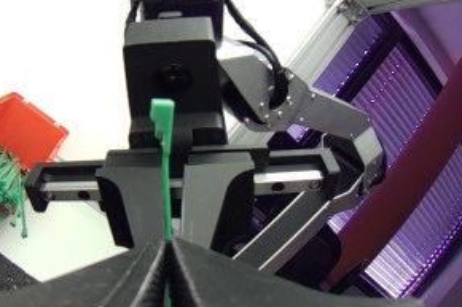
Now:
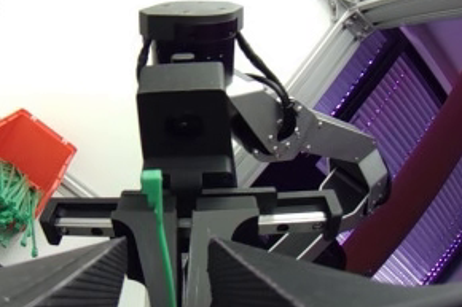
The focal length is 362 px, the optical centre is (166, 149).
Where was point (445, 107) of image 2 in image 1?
[440, 97]
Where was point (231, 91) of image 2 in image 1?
[221, 54]
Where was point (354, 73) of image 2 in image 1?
[348, 62]
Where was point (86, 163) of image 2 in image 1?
[79, 147]
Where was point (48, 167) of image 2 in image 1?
[39, 149]
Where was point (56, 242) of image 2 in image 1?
[42, 209]
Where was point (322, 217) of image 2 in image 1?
[319, 175]
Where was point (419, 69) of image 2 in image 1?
[415, 59]
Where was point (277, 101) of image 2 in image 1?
[269, 67]
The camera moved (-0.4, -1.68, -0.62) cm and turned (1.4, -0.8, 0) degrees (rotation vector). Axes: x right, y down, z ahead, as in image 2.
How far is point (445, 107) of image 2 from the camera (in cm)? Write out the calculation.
Match in image 1: (440, 97)
Lens distortion: too large to triangulate
Depth by eye ≈ 202.1 cm
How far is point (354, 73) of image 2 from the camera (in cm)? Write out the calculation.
Match in image 1: (348, 62)
Lens distortion: too large to triangulate
Depth by eye ≈ 243.2 cm
